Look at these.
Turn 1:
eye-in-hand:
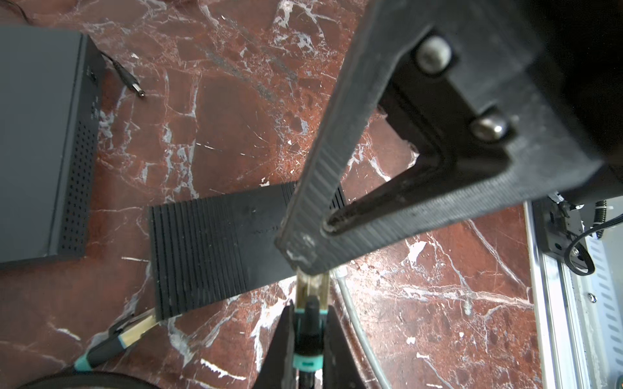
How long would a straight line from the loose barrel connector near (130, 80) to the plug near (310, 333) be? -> The distance separating the loose barrel connector near (130, 80) and the plug near (310, 333) is roughly 232 mm.
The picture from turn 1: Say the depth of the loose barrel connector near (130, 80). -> Seen from the camera, the loose barrel connector near (130, 80) lies at a depth of 186 mm.
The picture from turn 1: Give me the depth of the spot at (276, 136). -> The image puts the spot at (276, 136) at a depth of 215 mm.
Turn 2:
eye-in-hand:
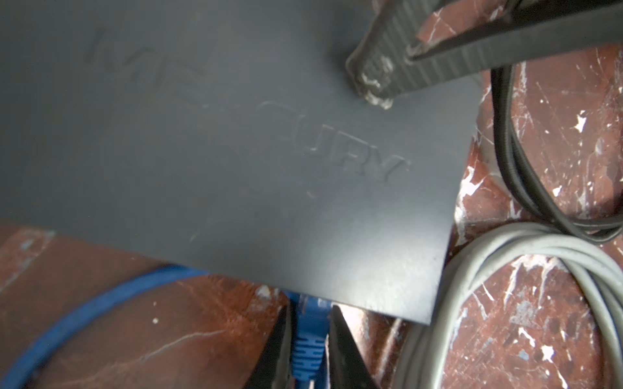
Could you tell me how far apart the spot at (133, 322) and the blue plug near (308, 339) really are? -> Going straight from the spot at (133, 322) to the blue plug near (308, 339) covers 68 mm.
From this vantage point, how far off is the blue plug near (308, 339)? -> The depth of the blue plug near (308, 339) is 82 mm.
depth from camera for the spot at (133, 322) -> The z-distance from the camera to the spot at (133, 322) is 85 mm.
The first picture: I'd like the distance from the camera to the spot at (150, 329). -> The spot at (150, 329) appears at a camera distance of 142 mm.
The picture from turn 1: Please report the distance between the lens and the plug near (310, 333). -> The distance from the camera to the plug near (310, 333) comes out to 81 mm.
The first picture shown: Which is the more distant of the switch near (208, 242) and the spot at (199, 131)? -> Of the switch near (208, 242) and the spot at (199, 131), the one farther from the camera is the spot at (199, 131).
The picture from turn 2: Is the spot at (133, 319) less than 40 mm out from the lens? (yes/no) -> No.
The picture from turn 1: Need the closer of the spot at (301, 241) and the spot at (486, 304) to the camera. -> Comparing the spot at (301, 241) with the spot at (486, 304), the nearer to the camera is the spot at (301, 241).
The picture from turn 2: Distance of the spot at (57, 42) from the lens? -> The distance from the camera to the spot at (57, 42) comes out to 62 mm.
